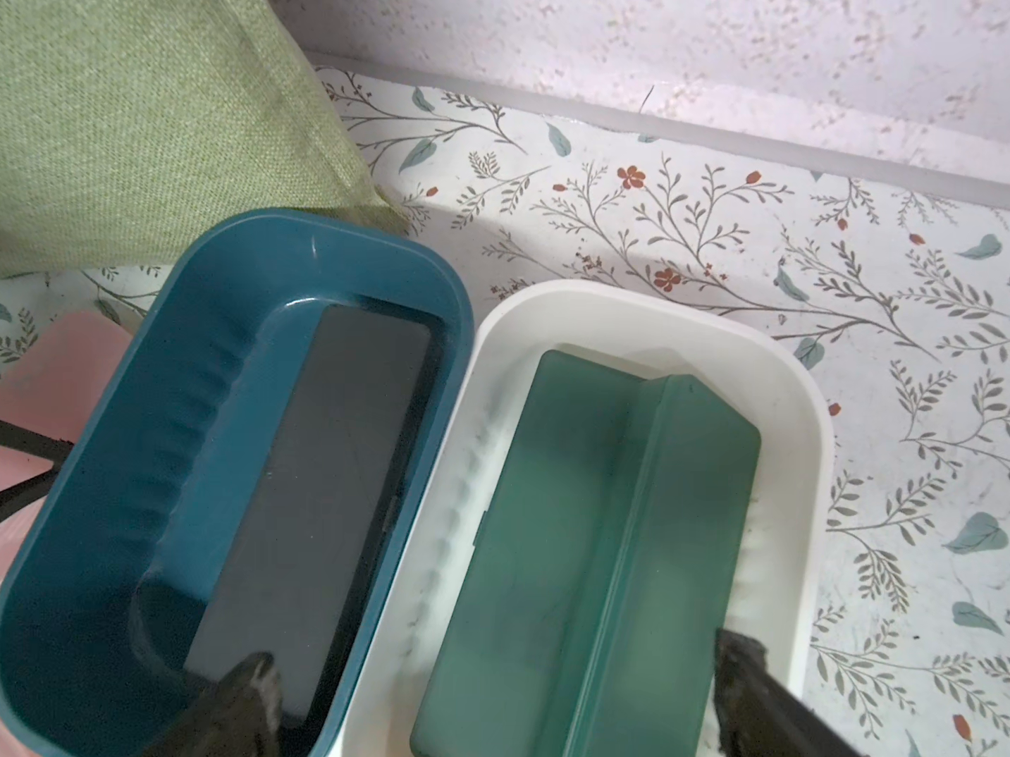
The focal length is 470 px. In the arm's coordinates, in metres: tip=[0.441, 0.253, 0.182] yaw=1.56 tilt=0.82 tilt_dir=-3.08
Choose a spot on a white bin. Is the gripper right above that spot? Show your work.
White bin: pixel (801, 439)
Spot straight below the gripper: (520, 636)
Error right in the image ≈ 0.128 m
Error up in the image ≈ 0.080 m
Image right, in the arm's axes = (cos(yaw), sin(yaw)) = (cos(1.56), sin(1.56)) = (0.011, 1.000)
Image up, in the arm's axes = (-sin(yaw), cos(yaw)) = (-1.000, 0.011)
Move = error right × image right + error up × image up = 0.128 × (0.011, 1.000) + 0.080 × (-1.000, 0.011) = (-0.079, 0.129) m
Goal = tip + move = (0.441, 0.253) + (-0.079, 0.129) = (0.362, 0.382) m
Length of the move = √((-0.079)² + 0.129²) = 0.151 m
Lined up (within 0.02 m)? 0.151 ≥ 0.02, so no
